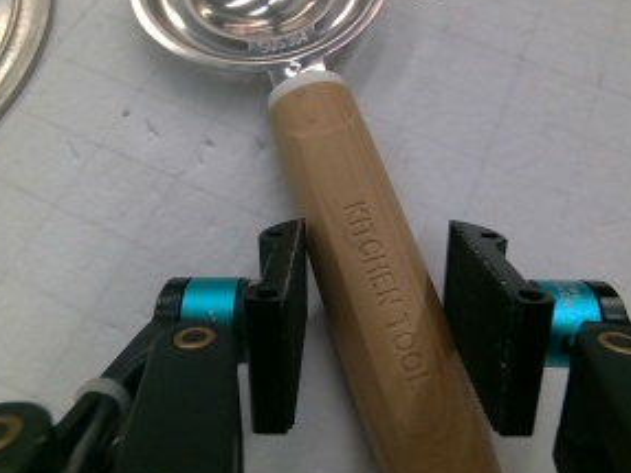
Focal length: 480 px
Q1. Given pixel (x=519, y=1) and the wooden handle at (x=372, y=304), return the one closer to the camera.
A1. The wooden handle at (x=372, y=304)

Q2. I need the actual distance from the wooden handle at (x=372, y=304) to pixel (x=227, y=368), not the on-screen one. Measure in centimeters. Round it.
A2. Roughly 4 cm

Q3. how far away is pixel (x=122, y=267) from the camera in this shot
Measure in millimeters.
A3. Roughly 115 mm

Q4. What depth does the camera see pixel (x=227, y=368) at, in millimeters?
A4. Roughly 61 mm

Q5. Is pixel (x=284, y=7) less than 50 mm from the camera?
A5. No

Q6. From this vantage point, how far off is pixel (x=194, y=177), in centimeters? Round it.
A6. Roughly 12 cm

